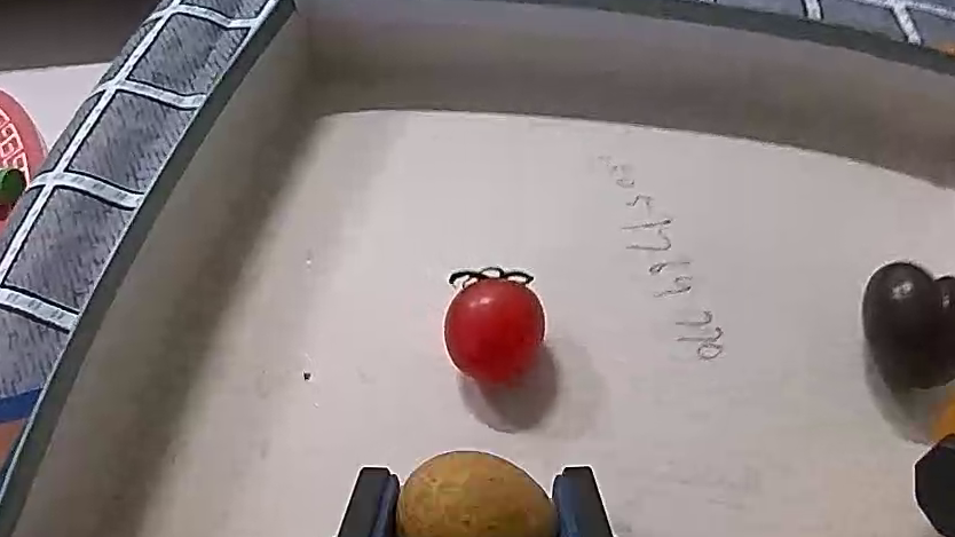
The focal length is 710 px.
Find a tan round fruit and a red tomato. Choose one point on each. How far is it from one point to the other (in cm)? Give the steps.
Tan round fruit: pixel (476, 522), depth ~ 10.3 cm
Red tomato: pixel (494, 331), depth ~ 13.5 cm
Difference across the image ~ 2.8 cm
Depth difference = 13.5 - 10.3 = 3.2 cm
Straight-line distance = sqrt(difference across the image**2 + depth difference**2) = sqrt(2.8**2 + 3.2**2) = 4.3 cm
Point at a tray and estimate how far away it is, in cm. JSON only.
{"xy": [642, 7], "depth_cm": 16.9}
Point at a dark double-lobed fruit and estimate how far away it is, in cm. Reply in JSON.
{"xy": [923, 322], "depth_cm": 12.3}
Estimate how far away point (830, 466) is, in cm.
13.1
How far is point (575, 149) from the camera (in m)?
0.181
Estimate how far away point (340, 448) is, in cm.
14.3
